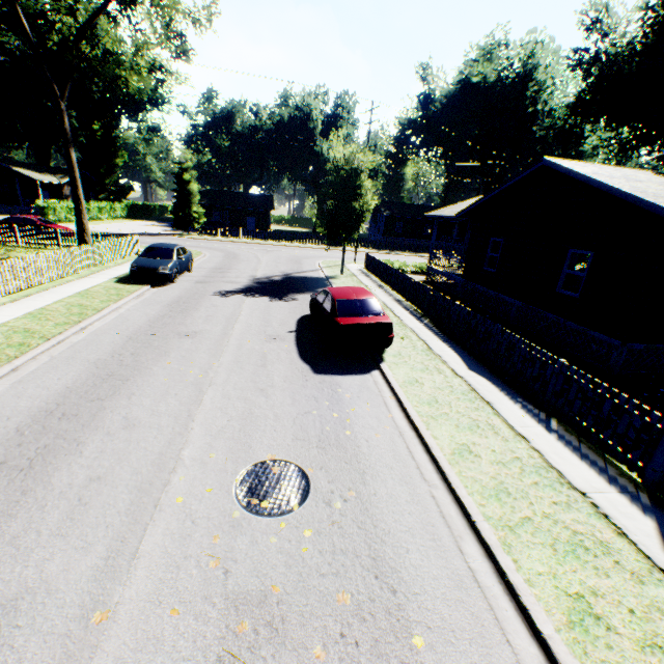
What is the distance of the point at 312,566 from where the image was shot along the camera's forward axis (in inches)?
157

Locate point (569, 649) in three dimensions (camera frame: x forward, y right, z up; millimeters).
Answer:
(3336, 2382, -3195)

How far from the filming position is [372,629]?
11.3 feet

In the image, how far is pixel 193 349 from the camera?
947 cm

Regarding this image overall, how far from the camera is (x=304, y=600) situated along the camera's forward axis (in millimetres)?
3637

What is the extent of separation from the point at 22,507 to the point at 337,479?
14.0ft

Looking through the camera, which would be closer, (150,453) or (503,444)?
(150,453)

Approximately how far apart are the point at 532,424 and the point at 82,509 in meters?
8.15

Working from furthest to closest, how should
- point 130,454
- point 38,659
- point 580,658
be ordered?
1. point 130,454
2. point 580,658
3. point 38,659

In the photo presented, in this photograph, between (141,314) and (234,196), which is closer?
(141,314)

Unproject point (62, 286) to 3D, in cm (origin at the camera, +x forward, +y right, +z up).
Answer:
(1383, -1121, 188)

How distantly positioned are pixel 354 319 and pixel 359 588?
261 inches

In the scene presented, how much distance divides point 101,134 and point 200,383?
6403cm

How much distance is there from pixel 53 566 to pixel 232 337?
723 cm

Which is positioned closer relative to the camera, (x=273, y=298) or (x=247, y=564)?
(x=247, y=564)

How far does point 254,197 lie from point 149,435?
5287 centimetres

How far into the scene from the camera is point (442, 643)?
338 centimetres

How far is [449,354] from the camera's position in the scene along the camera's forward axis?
10617 mm

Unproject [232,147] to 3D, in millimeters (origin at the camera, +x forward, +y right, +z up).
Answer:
(70625, -21077, 39175)

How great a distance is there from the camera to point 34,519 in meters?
4.23

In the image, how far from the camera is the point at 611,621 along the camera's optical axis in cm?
362

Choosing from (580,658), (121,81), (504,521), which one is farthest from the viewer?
(121,81)

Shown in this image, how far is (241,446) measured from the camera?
5.84 meters
